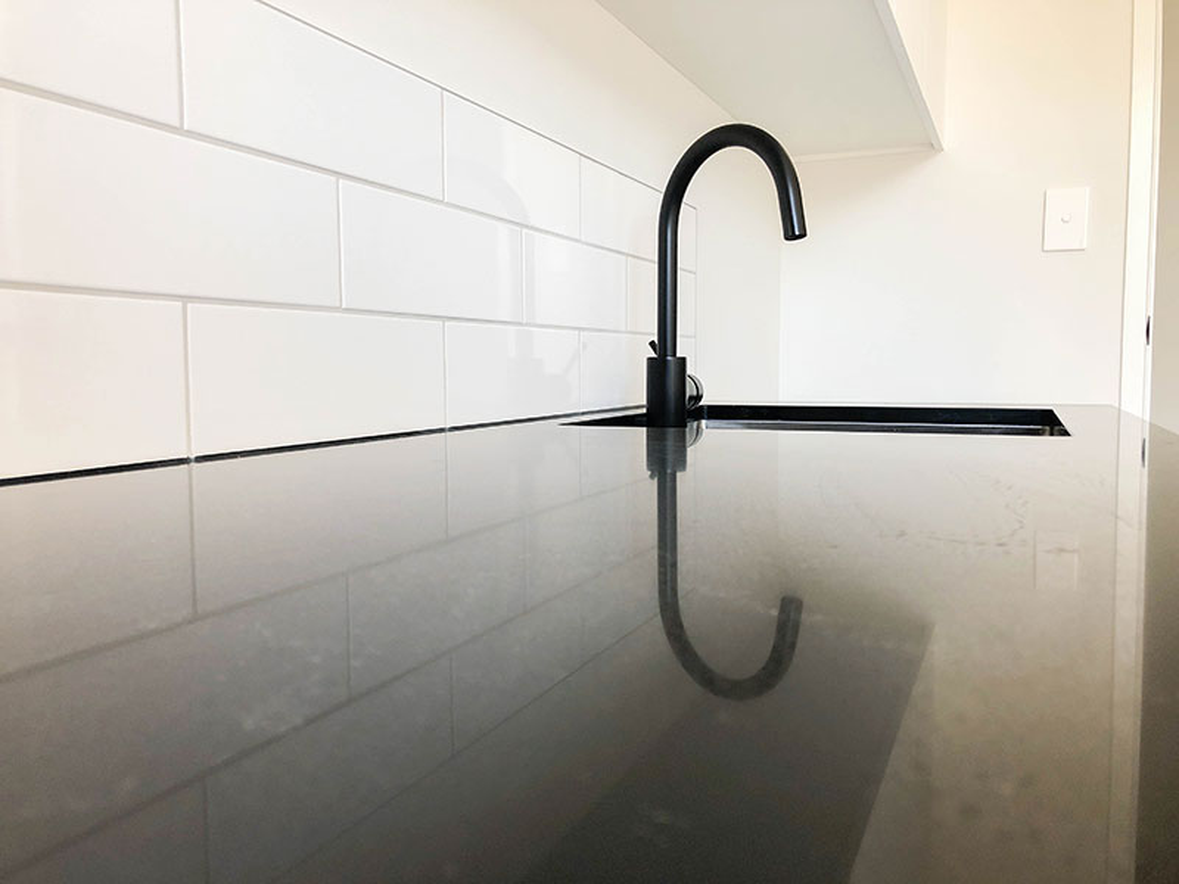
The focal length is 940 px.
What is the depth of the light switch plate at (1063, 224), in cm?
188.9
